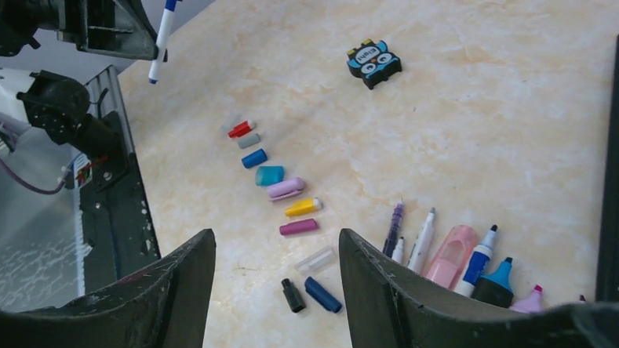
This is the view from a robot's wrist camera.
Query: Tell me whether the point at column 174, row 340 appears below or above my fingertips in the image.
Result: below
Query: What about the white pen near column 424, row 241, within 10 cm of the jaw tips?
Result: no
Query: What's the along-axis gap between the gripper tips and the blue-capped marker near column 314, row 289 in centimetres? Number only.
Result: 5.7
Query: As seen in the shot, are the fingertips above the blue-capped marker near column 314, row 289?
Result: yes
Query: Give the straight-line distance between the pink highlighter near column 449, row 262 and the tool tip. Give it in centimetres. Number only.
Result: 20.2
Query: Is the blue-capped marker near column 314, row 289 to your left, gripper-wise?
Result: no
